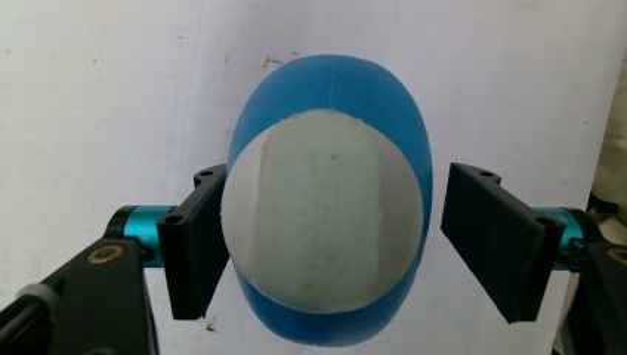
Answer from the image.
Operator: the depth at the point at (445, 74)?
Robot: 0.229 m
Operator: What distance is the point at (182, 46) from the camera at?
Robot: 0.241 m
Operator: I'd like to know the distance between the point at (435, 74) and the point at (445, 74).
Robot: 0.007 m
